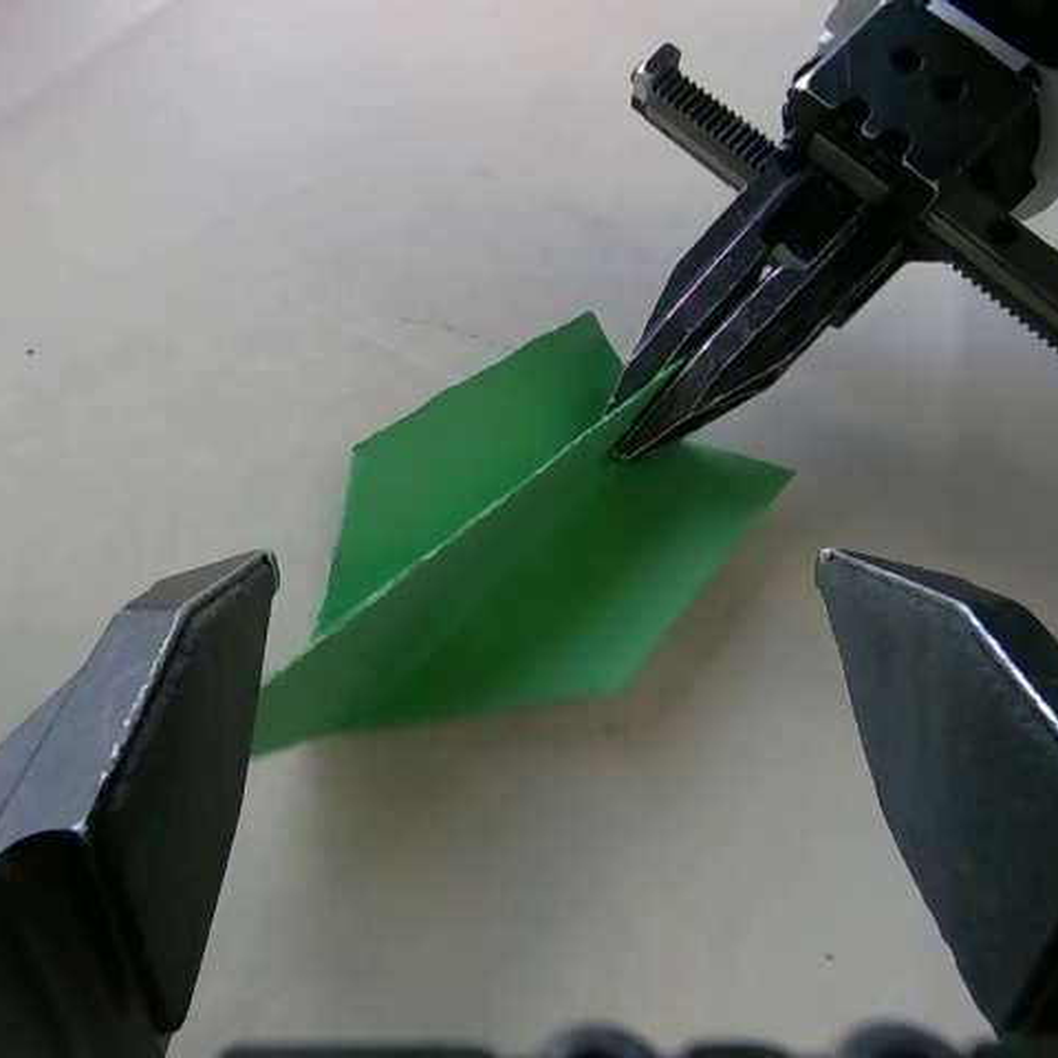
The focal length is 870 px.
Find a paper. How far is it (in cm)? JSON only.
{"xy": [514, 567], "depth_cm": 18.9}
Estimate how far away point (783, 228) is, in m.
0.186
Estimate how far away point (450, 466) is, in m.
0.198
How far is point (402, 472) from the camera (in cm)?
19.6
